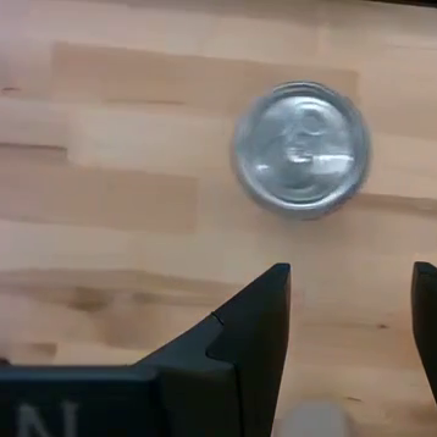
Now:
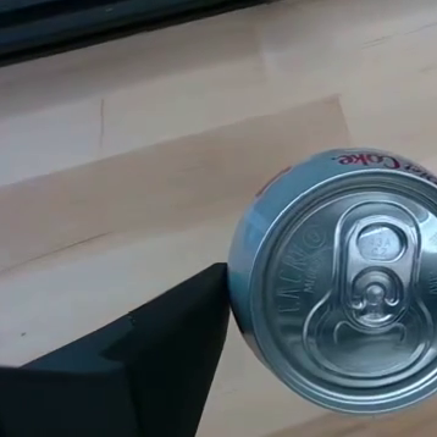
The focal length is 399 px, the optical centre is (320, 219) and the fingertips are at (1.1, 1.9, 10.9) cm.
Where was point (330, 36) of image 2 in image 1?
[365, 32]
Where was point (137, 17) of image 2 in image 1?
out of view
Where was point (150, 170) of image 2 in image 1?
[222, 73]
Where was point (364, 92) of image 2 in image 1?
[378, 76]
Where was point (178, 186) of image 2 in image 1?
[235, 90]
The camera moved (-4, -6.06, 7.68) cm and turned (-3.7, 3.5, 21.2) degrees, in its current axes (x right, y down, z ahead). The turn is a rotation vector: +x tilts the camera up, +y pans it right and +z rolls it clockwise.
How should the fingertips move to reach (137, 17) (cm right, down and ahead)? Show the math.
Same point in image 1: out of view, so can't triangulate
Depth: about 17.8 cm
Right of the camera: about -8.3 cm
Down from the camera: about -9.1 cm
From the fingertips = (right, down, depth) - fingertips = (-8.3, -9.1, 17.8) - (1.1, 1.9, 10.9) = (-9.4, -11.0, 6.9) cm
Would the fingertips close on that exact spot? no
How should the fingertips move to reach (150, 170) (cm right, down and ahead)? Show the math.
Same point in image 1: (222, 73)
Lens distortion: small
Without the rotation = (222, 73) rotated by (3.7, -3.5, -21.2) degrees = (140, 93)
Disparity in y = 93 - 170 = -77 px
Pixels from centre = 93 - 219 = -126 px
Depth = (focal length * move down - pixels from centre * move ahead) / disparity = (399 * (-6.06) - (-126) * 7.68) / (-77) = (-2417.94 - (-967.68)) / (-77) = -1450.26 / (-77) = 18.8 cm
Right of the camera = (x - centre x) * depth / focal length = (150 - 320) * 18.8 / 399 = -8.0 cm
Down from the camera = (y - centre y) * depth / focal length = (170 - 219) * 18.8 / 399 = -2.3 cm
From the fingertips = (right, down, depth) - fingertips = (-8.0, -2.3, 18.8) - (1.1, 1.9, 10.9) = (-9.1, -4.2, 7.9) cm
Would the fingertips close on that exact spot? no
